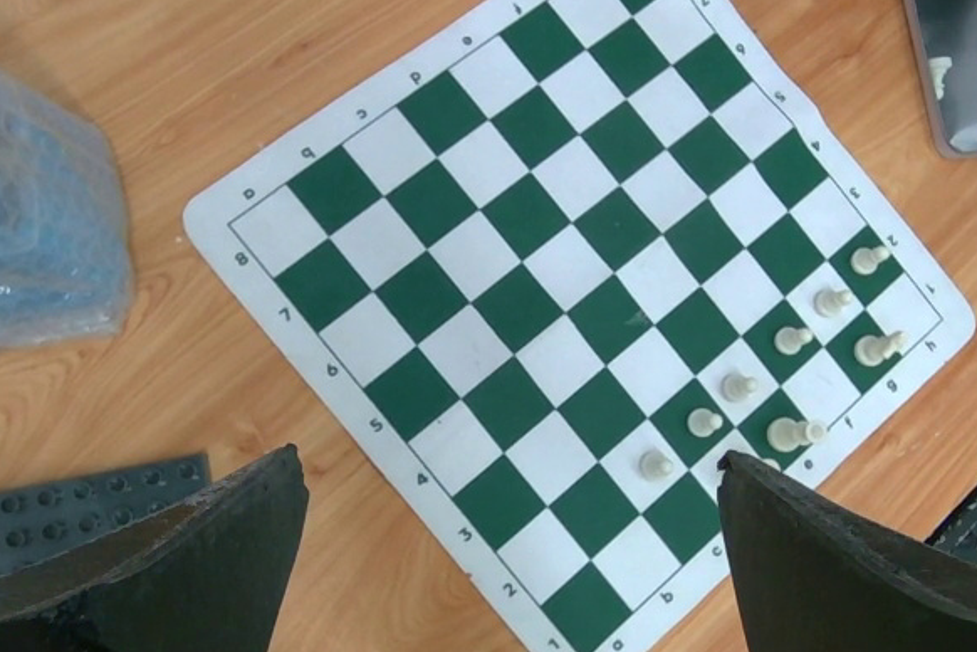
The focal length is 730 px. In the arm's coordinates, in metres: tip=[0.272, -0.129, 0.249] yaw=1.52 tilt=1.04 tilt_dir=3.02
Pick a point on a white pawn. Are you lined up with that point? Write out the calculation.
White pawn: pixel (794, 338)
Going straight down, the gripper lands at: (457, 478)
Gap right in the image ≈ 0.191 m
Gap up in the image ≈ 0.081 m
Image right, in the arm's axes = (cos(yaw), sin(yaw)) = (cos(1.52), sin(1.52)) = (0.051, 0.999)
Image up, in the arm's axes = (-sin(yaw), cos(yaw)) = (-0.999, 0.051)
Move = gap right * image right + gap up * image up = 0.191 * (0.051, 0.999) + 0.081 * (-0.999, 0.051) = (-0.071, 0.195) m
Target = tip + move = (0.272, -0.129) + (-0.071, 0.195) = (0.201, 0.066) m
Length of the move = sqrt((-0.071)^2 + 0.195^2) = 0.208 m
Lined up (within 0.02 m)? 0.208 >= 0.02, so no
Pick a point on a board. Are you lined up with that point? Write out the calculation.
Board: pixel (527, 242)
Going straight down, the gripper lands at: (457, 478)
Gap right in the image ≈ 0.036 m
Gap up in the image ≈ 0.129 m
Image right, in the arm's axes = (cos(yaw), sin(yaw)) = (cos(1.52), sin(1.52)) = (0.051, 0.999)
Image up, in the arm's axes = (-sin(yaw), cos(yaw)) = (-0.999, 0.051)
Move = gap right * image right + gap up * image up = 0.036 * (0.051, 0.999) + 0.129 * (-0.999, 0.051) = (-0.127, 0.043) m
Target = tip + move = (0.272, -0.129) + (-0.127, 0.043) = (0.145, -0.086) m
Length of the move = sqrt((-0.127)^2 + 0.043^2) = 0.134 m
Lined up (within 0.02 m)? 0.134 >= 0.02, so no
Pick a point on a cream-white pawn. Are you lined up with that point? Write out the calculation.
Cream-white pawn: pixel (789, 432)
Going straight down, the gripper lands at: (457, 478)
Gap right in the image ≈ 0.187 m
Gap up in the image ≈ 0.027 m
Image right, in the arm's axes = (cos(yaw), sin(yaw)) = (cos(1.52), sin(1.52)) = (0.051, 0.999)
Image up, in the arm's axes = (-sin(yaw), cos(yaw)) = (-0.999, 0.051)
Move = gap right * image right + gap up * image up = 0.187 * (0.051, 0.999) + 0.027 * (-0.999, 0.051) = (-0.017, 0.188) m
Target = tip + move = (0.272, -0.129) + (-0.017, 0.188) = (0.255, 0.059) m
Length of the move = sqrt((-0.017)^2 + 0.188^2) = 0.189 m
Lined up (within 0.02 m)? 0.189 >= 0.02, so no
